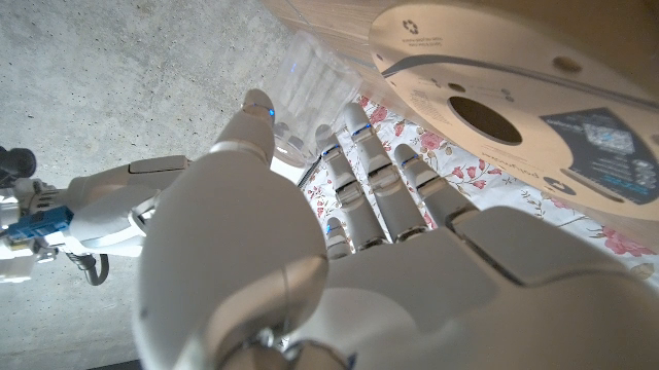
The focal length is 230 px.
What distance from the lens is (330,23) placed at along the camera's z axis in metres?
0.409

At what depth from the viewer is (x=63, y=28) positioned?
1.608ft

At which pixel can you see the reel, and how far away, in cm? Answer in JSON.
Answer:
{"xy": [494, 103], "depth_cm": 13.1}

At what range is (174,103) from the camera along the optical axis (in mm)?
659

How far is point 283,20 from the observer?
2.047 ft

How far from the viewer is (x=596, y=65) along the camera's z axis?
0.237 feet

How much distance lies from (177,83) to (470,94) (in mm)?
739

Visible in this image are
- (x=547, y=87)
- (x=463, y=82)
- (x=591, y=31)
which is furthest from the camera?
(x=463, y=82)

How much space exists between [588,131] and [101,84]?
83.9 centimetres

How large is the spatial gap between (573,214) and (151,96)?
38.30 inches

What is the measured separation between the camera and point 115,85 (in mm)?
578

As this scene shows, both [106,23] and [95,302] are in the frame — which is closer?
[106,23]

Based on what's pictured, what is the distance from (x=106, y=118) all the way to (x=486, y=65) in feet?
2.712

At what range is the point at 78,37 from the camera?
1.664 feet

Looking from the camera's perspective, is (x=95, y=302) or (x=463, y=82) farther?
(x=95, y=302)

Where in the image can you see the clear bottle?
(309, 93)

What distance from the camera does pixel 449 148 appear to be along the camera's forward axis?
0.576 m

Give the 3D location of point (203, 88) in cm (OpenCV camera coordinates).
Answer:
(-35.7, -27.7, 67.4)

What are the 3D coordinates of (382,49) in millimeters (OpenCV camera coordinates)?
(43, -97, 170)
